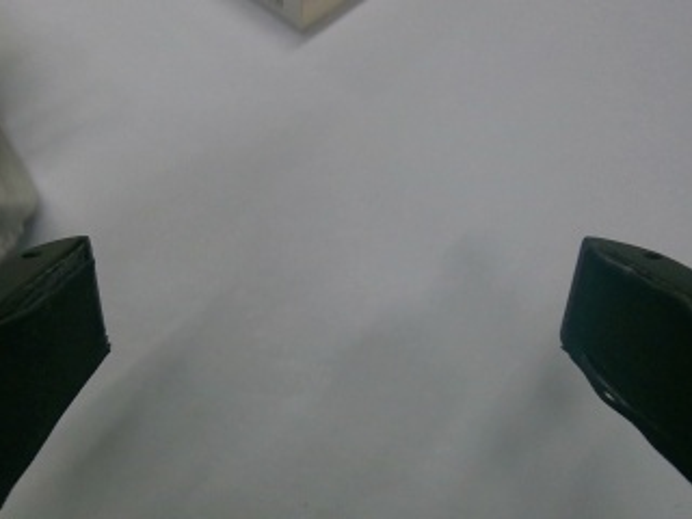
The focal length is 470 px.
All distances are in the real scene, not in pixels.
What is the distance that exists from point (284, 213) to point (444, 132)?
0.056 m

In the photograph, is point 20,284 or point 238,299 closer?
point 20,284

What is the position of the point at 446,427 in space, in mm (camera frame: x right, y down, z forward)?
(22, 38, 108)

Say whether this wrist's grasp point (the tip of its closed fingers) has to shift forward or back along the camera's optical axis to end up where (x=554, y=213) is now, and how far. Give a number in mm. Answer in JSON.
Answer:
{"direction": "forward", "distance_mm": 23}

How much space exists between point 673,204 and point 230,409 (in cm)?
13.4

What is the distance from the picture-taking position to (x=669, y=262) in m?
0.079

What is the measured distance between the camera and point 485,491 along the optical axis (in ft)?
0.338

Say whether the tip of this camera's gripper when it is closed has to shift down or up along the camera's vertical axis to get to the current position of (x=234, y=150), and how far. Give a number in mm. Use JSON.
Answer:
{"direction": "up", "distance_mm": 39}

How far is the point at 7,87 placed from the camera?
138 millimetres

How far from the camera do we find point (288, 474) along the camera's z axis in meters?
0.100

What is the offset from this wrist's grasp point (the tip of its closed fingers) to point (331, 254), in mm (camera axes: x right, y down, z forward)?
(-4, -8, 11)

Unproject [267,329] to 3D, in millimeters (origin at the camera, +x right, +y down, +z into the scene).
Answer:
(-19, 17, 113)

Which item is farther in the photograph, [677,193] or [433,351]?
[677,193]

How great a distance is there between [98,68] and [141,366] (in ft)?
0.334

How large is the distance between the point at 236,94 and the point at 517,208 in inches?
3.59

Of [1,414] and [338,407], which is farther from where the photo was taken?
[338,407]

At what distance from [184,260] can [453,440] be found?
3.07 inches

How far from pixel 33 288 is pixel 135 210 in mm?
64

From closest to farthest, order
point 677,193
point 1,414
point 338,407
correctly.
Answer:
point 1,414 → point 338,407 → point 677,193

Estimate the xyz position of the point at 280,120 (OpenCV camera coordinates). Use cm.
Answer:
(-2.0, -4.3, 14.2)

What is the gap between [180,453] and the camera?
0.099 metres

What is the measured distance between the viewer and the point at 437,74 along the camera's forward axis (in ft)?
0.511

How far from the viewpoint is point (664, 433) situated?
0.067 metres

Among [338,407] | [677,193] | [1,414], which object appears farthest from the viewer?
[677,193]

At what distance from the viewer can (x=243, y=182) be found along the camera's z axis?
0.131 m

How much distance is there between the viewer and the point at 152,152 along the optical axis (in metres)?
0.133

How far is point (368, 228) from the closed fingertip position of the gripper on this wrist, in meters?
0.023
